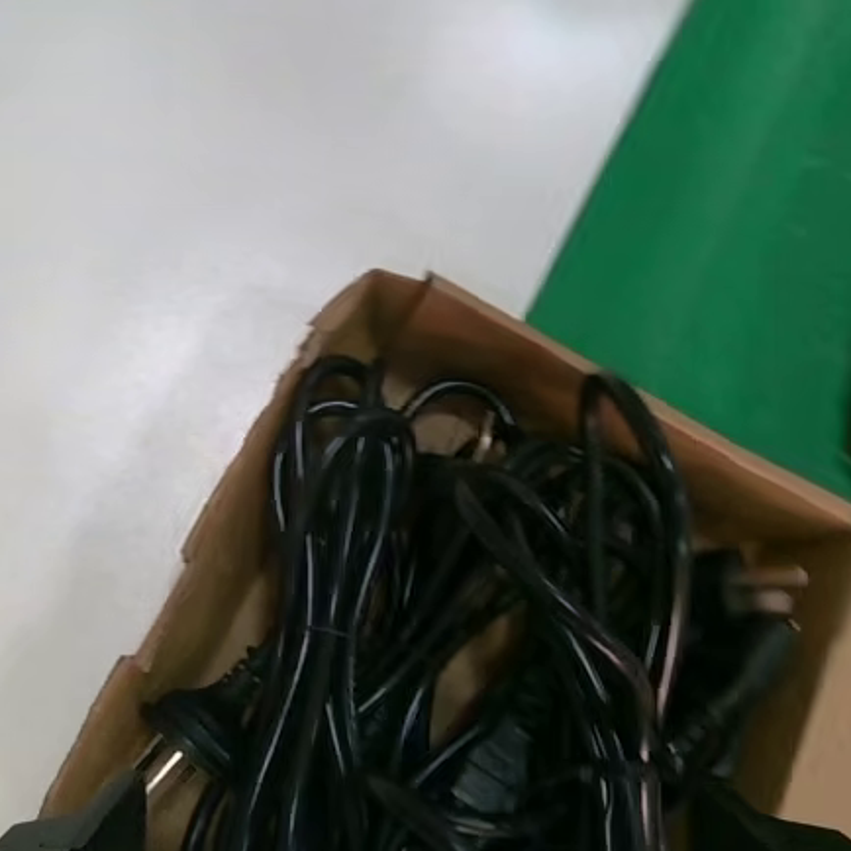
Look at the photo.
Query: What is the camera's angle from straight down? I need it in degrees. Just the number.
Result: 22
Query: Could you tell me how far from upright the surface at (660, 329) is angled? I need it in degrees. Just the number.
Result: 88
